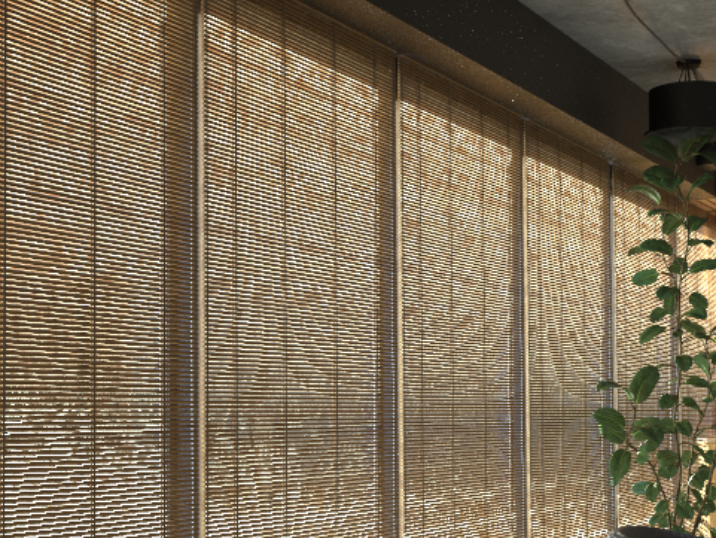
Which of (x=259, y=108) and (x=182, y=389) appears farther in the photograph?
(x=259, y=108)

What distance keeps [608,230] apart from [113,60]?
476 centimetres

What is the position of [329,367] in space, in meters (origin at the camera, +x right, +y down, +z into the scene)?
(-0.11, 0.39, 5.23)

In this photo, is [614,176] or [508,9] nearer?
[508,9]

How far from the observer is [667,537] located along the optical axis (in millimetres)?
6214

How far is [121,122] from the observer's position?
166 inches

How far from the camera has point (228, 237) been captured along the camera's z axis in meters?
4.68

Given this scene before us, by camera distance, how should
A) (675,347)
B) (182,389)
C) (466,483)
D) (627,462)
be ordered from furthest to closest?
(675,347) > (627,462) > (466,483) > (182,389)

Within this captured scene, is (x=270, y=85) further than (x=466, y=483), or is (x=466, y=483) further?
(x=466, y=483)

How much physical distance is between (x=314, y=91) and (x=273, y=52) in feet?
1.02

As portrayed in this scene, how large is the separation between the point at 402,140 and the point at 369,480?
1.51 meters

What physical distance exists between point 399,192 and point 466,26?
0.82 metres

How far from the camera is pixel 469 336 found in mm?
6414

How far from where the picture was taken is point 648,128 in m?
8.37

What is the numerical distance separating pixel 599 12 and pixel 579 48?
567 millimetres

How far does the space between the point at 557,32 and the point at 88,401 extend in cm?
392

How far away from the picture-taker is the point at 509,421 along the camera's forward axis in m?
6.79

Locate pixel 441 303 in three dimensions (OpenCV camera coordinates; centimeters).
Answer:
(39, 16, 617)

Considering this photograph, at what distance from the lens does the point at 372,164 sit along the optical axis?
5651 millimetres

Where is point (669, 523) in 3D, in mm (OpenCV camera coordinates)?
(1986, 1623, 8292)

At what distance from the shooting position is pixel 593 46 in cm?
737

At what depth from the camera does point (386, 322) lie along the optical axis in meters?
5.67

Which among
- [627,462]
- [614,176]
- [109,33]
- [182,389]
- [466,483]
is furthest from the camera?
[614,176]
